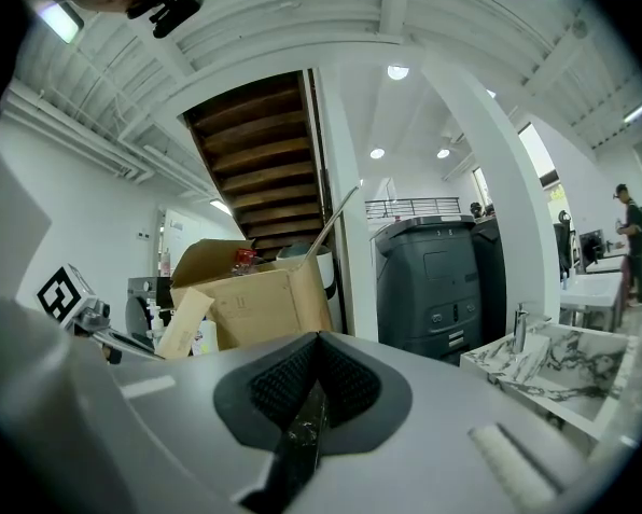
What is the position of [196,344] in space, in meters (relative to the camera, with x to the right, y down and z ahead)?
(-0.353, 0.249, 0.365)

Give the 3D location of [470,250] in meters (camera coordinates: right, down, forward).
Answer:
(0.797, -0.032, 0.691)

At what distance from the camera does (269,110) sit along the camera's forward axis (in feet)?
3.93

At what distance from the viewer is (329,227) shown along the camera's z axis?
389mm

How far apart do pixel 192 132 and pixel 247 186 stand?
87.0 cm

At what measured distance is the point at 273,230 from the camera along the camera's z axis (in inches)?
91.39

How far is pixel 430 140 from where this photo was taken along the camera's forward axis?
4101 mm

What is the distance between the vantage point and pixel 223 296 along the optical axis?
1.403 ft

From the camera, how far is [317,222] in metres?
2.26

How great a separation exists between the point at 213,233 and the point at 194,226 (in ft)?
1.81

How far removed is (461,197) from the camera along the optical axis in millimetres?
4813

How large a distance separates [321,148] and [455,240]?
1818 mm

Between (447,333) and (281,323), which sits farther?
(447,333)

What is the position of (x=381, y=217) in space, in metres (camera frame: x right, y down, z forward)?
(2.049, -1.341, 5.208)

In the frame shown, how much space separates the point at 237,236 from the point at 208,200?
1494 millimetres

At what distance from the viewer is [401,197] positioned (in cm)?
519.7

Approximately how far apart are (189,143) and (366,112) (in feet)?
14.01

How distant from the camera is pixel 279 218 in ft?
7.04

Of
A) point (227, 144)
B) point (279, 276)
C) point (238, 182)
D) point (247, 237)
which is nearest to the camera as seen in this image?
point (279, 276)

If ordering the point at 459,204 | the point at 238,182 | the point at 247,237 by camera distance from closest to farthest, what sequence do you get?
1. the point at 238,182
2. the point at 247,237
3. the point at 459,204

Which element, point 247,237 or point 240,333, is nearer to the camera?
point 240,333

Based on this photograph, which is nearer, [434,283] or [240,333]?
[240,333]

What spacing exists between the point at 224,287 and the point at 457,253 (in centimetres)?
100.8
